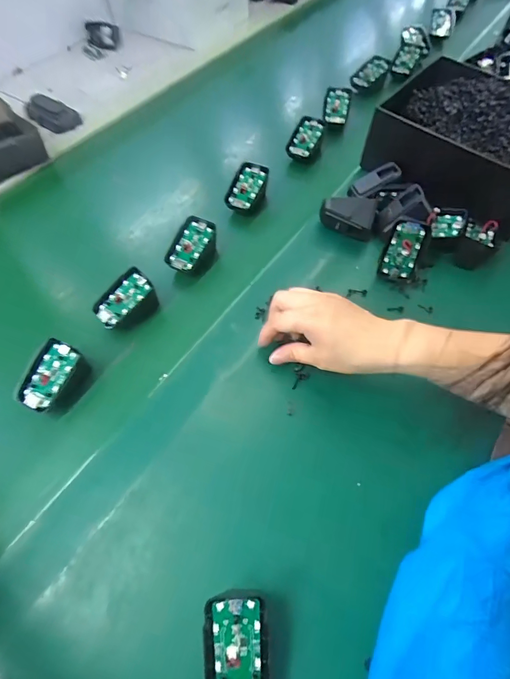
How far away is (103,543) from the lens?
0.307 metres

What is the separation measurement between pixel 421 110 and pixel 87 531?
0.623m

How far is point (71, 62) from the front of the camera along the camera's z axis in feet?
2.429

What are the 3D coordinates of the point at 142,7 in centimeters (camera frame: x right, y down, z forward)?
(-22.0, -64.8, 73.2)

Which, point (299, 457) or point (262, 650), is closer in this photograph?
point (262, 650)

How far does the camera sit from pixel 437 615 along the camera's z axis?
19.6cm

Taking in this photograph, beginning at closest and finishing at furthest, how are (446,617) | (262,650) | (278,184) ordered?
(446,617)
(262,650)
(278,184)

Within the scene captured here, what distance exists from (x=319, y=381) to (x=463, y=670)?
0.789ft

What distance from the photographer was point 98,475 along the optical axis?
34.3cm

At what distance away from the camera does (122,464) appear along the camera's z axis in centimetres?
34.6

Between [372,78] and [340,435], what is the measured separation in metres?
0.655

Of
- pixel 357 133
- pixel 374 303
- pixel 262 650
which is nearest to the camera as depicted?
pixel 262 650

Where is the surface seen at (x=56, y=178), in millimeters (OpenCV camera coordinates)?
(-332, -269, 628)

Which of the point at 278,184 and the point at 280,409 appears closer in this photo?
the point at 280,409

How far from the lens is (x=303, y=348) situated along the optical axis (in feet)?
1.163

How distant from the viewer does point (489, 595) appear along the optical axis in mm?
172

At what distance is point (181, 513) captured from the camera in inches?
12.69

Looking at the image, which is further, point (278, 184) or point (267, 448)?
point (278, 184)

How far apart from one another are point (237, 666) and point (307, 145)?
0.608 metres

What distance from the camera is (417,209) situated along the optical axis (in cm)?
44.8

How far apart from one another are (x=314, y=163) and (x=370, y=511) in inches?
19.20

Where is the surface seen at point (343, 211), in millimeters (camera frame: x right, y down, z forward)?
(109, -156, 460)

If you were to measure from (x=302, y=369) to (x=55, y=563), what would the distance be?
0.885ft
